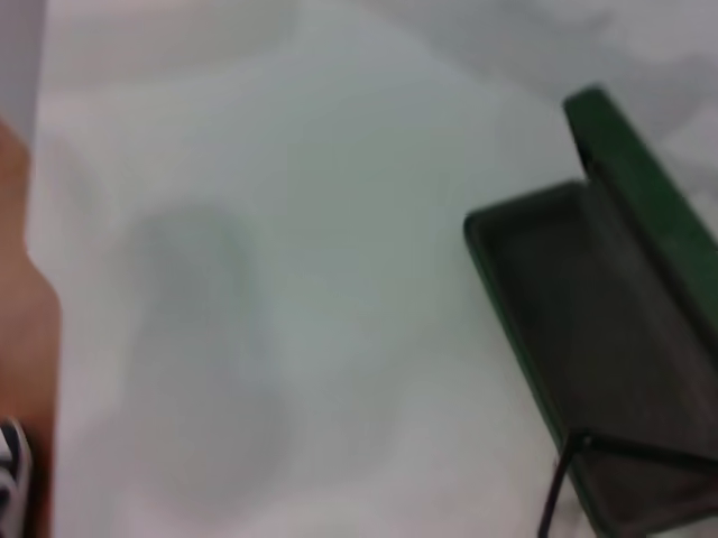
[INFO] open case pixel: (595,325)
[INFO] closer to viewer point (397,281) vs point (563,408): Point (563,408)
